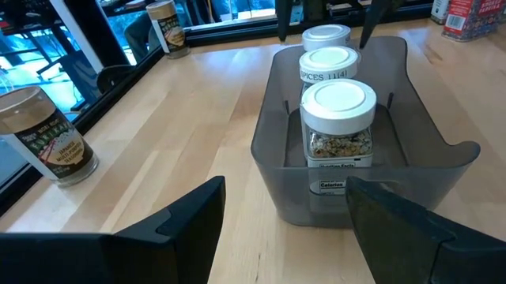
**Question:** Would moving the white lid @ x=337, y=102 rightward in the camera view bring it horizontally closer to the tan lid @ x=27, y=106?
[a] yes [b] no
**Answer:** b

**Question:** Would 'it's to the right of the white-lidded jar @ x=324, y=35' be a correct hint for locating the tan lid @ x=27, y=106 in this photo?
[a] no [b] yes
**Answer:** a

